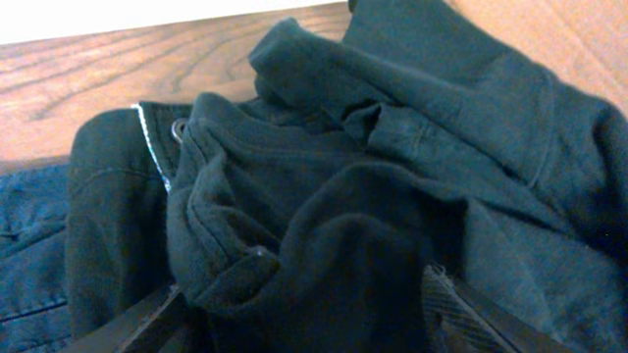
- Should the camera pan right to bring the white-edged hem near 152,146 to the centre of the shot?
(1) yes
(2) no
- (2) no
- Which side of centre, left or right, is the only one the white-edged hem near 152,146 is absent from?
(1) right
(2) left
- (1) right
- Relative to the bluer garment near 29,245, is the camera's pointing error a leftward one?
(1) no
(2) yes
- (1) no
